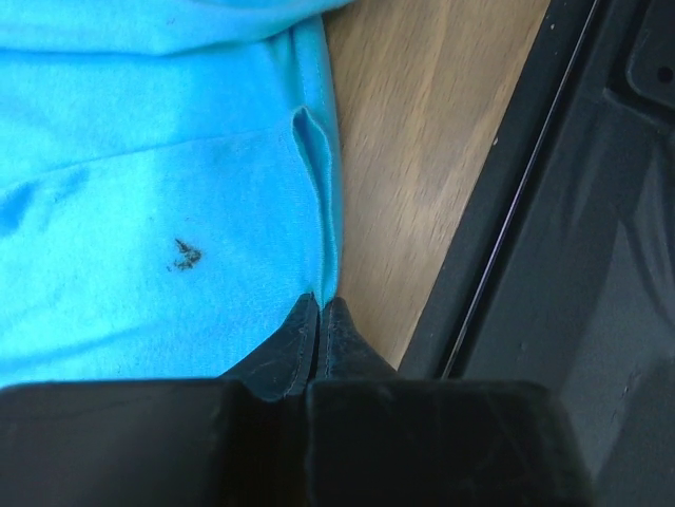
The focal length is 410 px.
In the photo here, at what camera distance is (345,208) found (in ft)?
0.506

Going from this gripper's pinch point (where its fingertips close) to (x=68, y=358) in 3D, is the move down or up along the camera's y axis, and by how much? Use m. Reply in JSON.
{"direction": "down", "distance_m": 0.020}

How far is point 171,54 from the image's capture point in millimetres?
147

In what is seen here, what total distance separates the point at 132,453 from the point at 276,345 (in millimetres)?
66

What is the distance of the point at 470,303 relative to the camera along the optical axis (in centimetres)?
15.7

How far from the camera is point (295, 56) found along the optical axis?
149 mm

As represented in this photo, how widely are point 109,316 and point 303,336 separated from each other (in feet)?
0.293

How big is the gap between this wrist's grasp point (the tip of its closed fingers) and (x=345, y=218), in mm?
33

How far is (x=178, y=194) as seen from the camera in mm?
149

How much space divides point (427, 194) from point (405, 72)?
47 millimetres

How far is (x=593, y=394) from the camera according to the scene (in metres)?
0.157

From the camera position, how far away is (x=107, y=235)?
0.493 ft

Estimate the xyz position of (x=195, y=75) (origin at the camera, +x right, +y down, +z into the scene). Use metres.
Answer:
(-0.053, -0.067, 0.149)

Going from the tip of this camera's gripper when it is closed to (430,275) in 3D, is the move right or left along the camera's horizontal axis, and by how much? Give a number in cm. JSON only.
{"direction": "right", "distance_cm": 4.0}

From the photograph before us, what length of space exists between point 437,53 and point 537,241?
0.081 metres

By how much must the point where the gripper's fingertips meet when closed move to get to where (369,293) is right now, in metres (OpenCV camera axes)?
(0.017, -0.004, 0.005)

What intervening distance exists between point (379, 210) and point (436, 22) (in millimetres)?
75

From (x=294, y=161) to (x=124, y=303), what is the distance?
0.081 metres

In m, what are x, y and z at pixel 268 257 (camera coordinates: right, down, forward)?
(-0.026, -0.001, 0.150)

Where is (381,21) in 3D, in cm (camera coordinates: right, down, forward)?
(1.5, -8.9, 15.4)

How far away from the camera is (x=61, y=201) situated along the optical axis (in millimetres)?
149

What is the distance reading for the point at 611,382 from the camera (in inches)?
6.19
